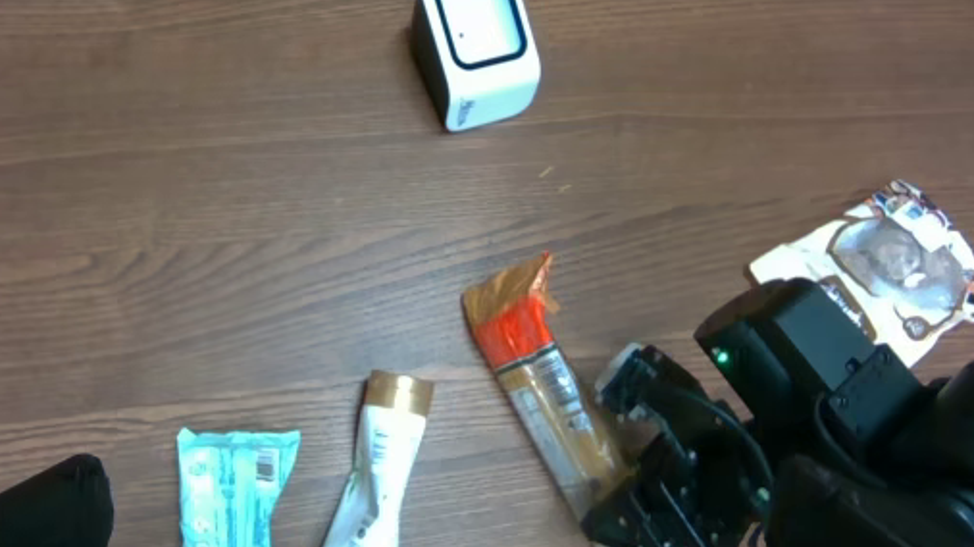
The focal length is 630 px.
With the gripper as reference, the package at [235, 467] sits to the left.
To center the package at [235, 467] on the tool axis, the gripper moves 5.3 in left and 9.7 in down.
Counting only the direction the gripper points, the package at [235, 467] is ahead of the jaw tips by 10.3 in.
